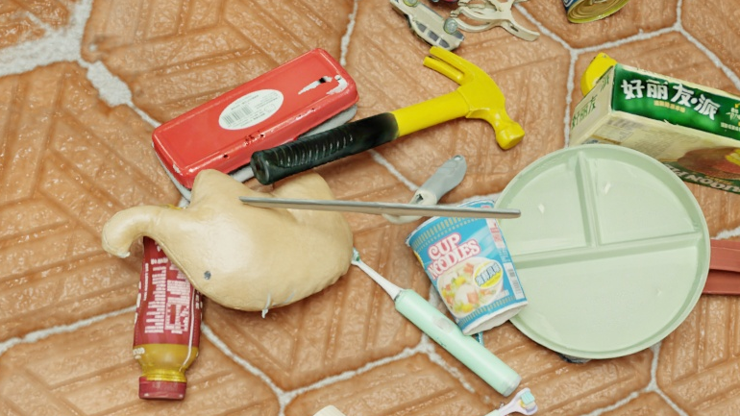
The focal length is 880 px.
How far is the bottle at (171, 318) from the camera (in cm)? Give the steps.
Edges: (159, 245), (143, 399)
Real size ≈ 14.1 cm
Size in the image = √((159 - 143)² + (399 - 245)²) = 155 px
Depth = focal length × real size / size in the image = 880 × 14.1 / 155 = 80.1 cm
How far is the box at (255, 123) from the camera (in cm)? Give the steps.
Edges: (165, 170), (351, 77)
Real size ≈ 20.6 cm
Size in the image = √((351 - 165)² + (170 - 77)²) = 208 px
Depth = focal length × real size / size in the image = 880 × 20.6 / 208 = 87.2 cm
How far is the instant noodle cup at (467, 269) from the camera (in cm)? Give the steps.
Edges: (431, 217), (498, 325)
Real size ≈ 12.4 cm
Size in the image = √((498 - 431)² + (325 - 217)²) = 127 px
Depth = focal length × real size / size in the image = 880 × 12.4 / 127 = 85.9 cm
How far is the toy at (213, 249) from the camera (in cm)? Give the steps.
Edges: (102, 235), (353, 246)
Real size ≈ 22.6 cm
Size in the image = √((353 - 102)² + (246 - 235)²) = 251 px
Depth = focal length × real size / size in the image = 880 × 22.6 / 251 = 79.2 cm
